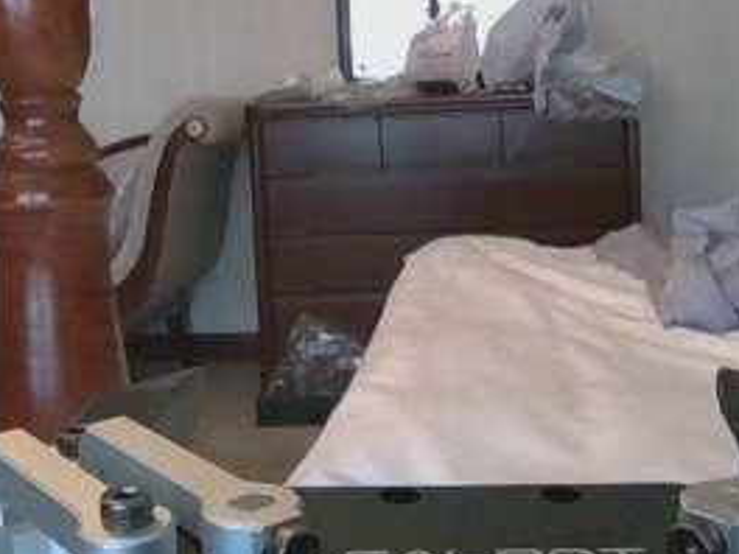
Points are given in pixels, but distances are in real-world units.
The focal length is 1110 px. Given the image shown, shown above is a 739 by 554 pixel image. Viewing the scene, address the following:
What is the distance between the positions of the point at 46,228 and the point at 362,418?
0.292 metres

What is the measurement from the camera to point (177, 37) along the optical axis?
12.430 feet

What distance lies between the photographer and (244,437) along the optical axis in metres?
3.050

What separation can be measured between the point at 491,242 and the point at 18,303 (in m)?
1.110

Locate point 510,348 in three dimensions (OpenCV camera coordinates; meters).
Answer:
(0.142, 0.069, 1.114)

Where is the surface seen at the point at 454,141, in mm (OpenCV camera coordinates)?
(256, -406, 3252)

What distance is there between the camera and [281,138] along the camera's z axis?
329.9 centimetres

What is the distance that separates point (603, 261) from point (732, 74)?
225.9 centimetres

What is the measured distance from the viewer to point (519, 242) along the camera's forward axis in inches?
70.54

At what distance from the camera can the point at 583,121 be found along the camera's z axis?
3193 millimetres

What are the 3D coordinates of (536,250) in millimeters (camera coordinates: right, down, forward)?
(265, -44, 1747)

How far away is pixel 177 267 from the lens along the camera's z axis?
10.962 ft

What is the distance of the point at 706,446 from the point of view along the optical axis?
776mm

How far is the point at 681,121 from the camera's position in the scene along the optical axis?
143.52 inches

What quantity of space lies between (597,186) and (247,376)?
50.82 inches

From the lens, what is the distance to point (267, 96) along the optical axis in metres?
3.419

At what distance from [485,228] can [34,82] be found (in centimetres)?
260.1
